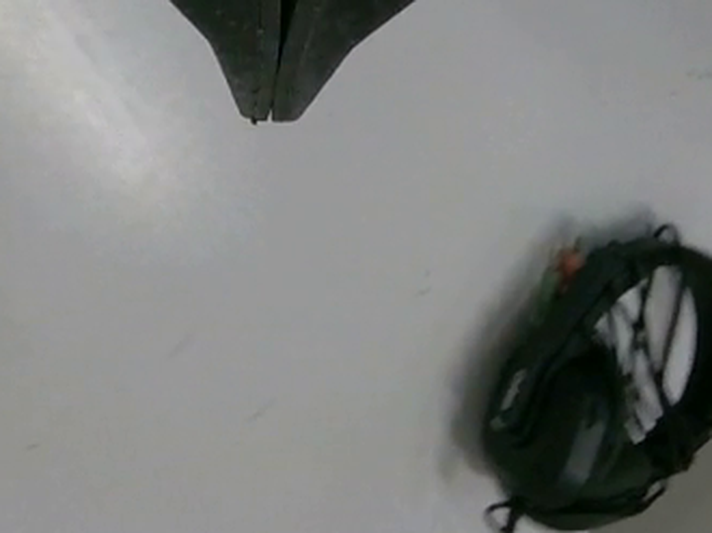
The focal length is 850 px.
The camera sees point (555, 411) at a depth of 0.463 m.
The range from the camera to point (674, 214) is 0.536 m.
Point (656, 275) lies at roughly 0.552 m from the camera.
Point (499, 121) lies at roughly 0.428 m from the camera.
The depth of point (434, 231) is 0.435 m.
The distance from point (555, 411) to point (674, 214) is 0.156 m.
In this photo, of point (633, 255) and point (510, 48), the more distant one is point (633, 255).
